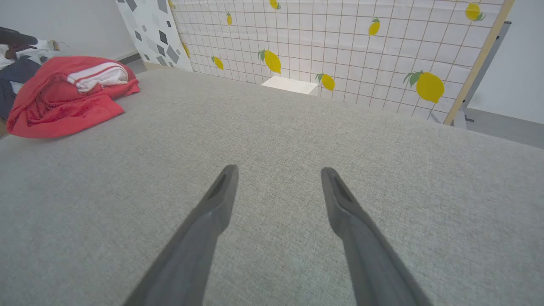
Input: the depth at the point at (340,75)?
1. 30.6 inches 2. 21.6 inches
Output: 1
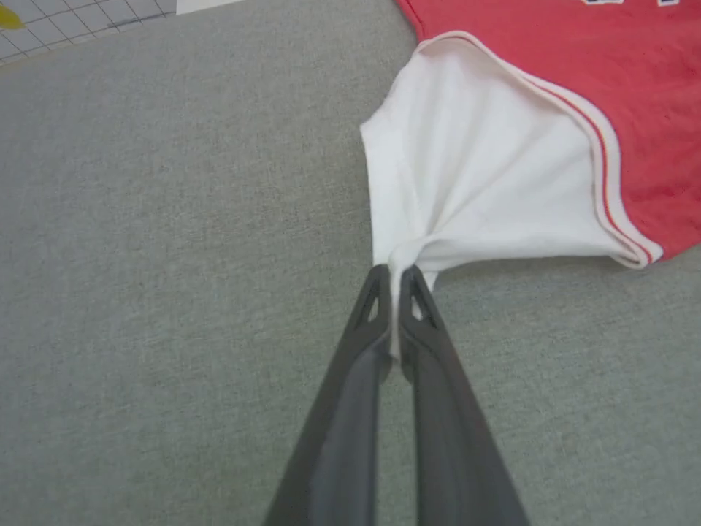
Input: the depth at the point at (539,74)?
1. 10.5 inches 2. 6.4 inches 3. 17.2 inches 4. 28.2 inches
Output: 2
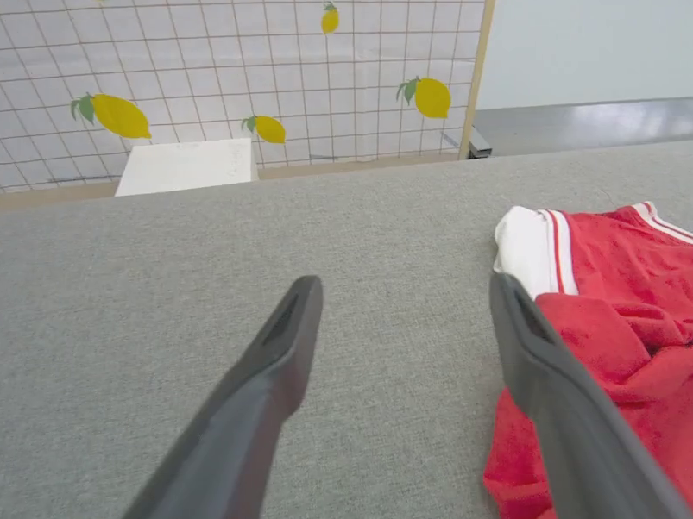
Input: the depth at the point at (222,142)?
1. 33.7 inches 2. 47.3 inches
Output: 1
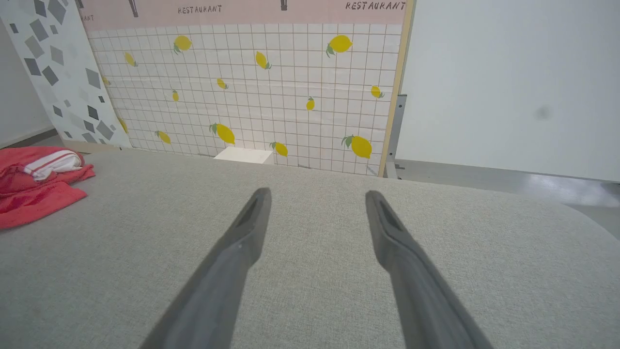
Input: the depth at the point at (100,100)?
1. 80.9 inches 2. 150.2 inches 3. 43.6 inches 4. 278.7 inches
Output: 3
